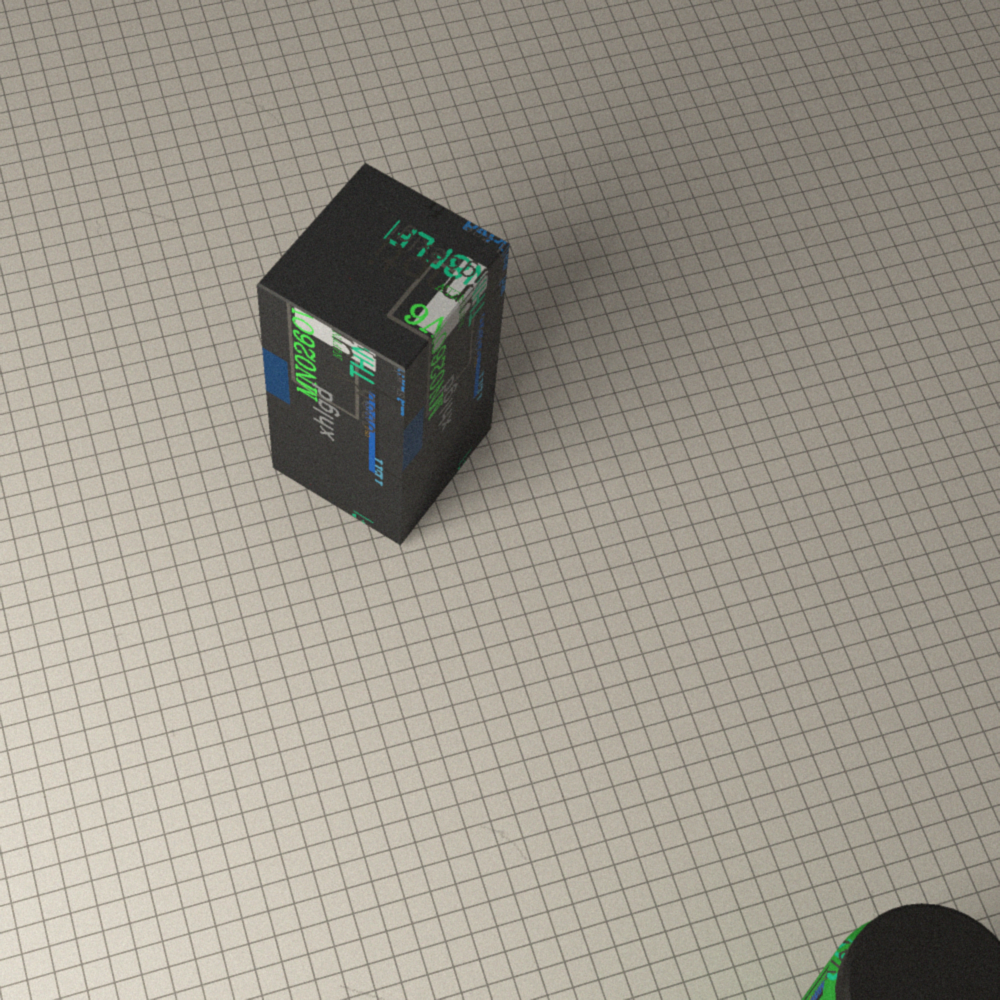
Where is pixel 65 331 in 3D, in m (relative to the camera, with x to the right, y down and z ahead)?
(-0.189, -0.073, 0.868)

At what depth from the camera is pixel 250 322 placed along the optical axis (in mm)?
875

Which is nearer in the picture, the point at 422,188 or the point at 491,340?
the point at 491,340

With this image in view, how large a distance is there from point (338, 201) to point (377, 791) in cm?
22.7

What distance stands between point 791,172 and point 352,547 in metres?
0.284

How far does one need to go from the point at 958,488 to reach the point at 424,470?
234mm

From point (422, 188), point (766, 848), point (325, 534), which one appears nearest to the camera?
point (766, 848)

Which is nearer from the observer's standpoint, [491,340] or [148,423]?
[491,340]

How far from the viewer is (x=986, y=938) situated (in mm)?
655

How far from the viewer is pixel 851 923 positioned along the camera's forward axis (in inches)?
29.86

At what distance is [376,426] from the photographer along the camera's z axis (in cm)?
75.4

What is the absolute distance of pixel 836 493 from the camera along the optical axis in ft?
2.788

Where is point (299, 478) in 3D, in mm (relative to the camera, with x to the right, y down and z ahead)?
(-84, -9, 832)

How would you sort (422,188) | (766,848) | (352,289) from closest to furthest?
1. (352,289)
2. (766,848)
3. (422,188)

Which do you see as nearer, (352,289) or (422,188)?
(352,289)

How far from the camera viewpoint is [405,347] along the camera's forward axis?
712 millimetres

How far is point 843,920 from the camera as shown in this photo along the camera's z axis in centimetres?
75.9

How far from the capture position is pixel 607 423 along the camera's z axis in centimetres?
86.0

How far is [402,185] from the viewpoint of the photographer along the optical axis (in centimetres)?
74.7

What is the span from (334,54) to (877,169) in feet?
0.865

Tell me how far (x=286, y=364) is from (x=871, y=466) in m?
0.264

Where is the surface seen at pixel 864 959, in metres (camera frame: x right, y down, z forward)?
(0.119, 0.150, 0.649)

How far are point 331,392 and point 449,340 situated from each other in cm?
5.2
